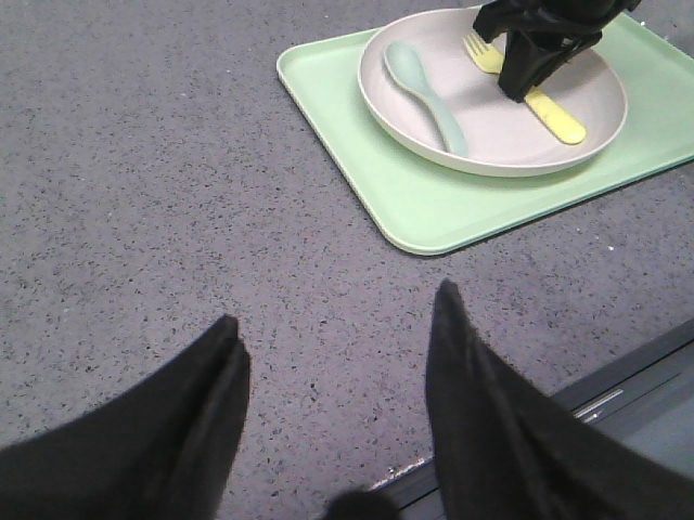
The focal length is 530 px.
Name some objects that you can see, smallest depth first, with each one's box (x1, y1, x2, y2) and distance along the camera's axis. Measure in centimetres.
green tray: [278, 14, 694, 255]; 39.0 cm
green spoon: [384, 41, 468, 156]; 47.5 cm

